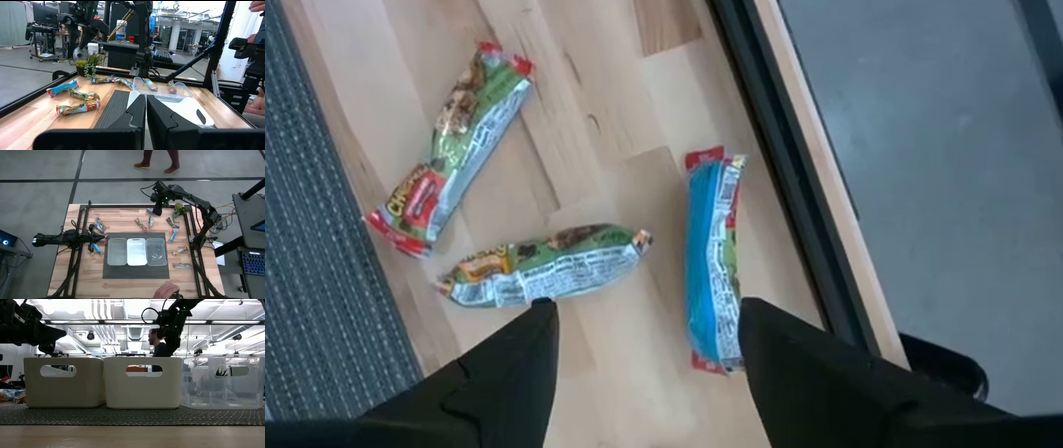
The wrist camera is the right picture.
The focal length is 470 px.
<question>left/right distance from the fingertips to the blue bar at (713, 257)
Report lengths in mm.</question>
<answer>right 44</answer>
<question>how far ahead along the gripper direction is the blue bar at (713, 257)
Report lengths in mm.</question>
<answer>152</answer>
